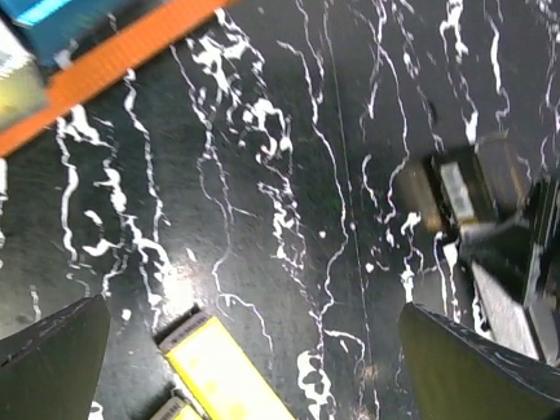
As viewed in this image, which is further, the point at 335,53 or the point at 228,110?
the point at 335,53

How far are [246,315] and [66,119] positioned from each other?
18.1cm

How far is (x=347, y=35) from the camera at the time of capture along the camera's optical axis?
1.330 feet

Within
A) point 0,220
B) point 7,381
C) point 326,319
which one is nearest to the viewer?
point 7,381

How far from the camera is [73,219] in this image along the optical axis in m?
0.323

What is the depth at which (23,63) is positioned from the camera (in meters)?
0.139

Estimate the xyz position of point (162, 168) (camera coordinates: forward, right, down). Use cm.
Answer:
(34.6, -8.1, -2.8)

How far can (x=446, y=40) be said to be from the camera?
441 mm

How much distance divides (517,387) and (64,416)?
0.310 ft

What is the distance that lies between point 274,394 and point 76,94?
23.1cm

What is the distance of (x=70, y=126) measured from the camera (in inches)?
12.85

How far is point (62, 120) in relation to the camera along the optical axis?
325 mm

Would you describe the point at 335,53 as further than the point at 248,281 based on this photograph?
Yes

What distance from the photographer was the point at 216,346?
0.319 meters

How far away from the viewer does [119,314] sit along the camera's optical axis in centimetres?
33.0

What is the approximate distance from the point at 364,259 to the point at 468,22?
0.228 meters

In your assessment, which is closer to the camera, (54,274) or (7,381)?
(7,381)

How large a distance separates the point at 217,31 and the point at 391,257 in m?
0.217

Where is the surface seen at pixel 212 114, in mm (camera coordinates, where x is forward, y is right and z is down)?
(362, -48, -67)

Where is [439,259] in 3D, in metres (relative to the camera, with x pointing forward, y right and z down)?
(0.426, 0.134, 0.042)

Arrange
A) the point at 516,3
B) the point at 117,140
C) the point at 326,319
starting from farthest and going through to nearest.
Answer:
1. the point at 516,3
2. the point at 326,319
3. the point at 117,140

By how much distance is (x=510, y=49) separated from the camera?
0.466 metres

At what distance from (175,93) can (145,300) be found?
14.4cm
